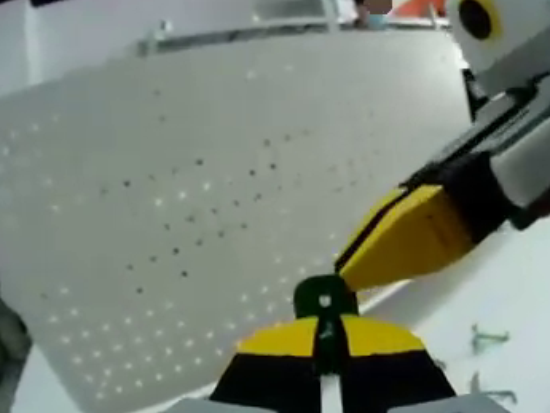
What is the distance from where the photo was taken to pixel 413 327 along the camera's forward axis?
14.75 inches

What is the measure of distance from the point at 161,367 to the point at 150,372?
1.5 centimetres

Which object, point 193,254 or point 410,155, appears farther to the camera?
point 410,155

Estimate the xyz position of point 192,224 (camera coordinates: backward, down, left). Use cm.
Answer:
(-33.7, 1.9, 8.4)

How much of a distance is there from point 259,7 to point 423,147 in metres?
2.751

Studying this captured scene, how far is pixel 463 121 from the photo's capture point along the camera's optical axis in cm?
50.9

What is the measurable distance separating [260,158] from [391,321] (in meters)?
0.261

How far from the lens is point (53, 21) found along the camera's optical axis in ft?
6.643

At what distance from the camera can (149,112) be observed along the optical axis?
306 mm

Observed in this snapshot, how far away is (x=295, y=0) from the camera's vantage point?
2.739 m

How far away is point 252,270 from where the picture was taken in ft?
1.215

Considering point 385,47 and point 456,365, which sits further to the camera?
point 385,47

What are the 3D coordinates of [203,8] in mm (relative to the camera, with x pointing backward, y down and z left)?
(-2462, -1619, 659)

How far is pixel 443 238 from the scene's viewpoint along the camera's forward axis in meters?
0.105

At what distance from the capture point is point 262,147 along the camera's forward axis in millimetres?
360

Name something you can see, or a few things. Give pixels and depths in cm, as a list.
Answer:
- white perforated mounting plate (208, 200): 34.1 cm
- green hook assembly (322, 302): 11.9 cm

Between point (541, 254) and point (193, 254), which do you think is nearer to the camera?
point (193, 254)

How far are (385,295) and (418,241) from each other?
38.6cm
